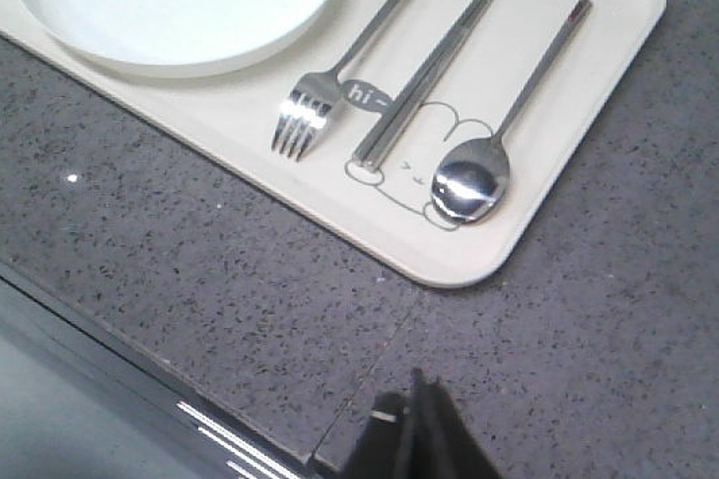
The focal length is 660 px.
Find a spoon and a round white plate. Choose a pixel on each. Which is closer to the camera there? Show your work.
Spoon: at (471, 177), depth ≈ 33.8 cm
Round white plate: at (145, 12), depth ≈ 37.4 cm
Depths: 33.8 < 37.4
Closer to the camera: spoon
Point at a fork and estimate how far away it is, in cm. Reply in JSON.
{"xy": [304, 112], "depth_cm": 34.4}
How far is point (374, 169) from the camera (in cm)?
34.0
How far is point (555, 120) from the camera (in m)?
0.37
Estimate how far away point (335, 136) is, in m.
0.35
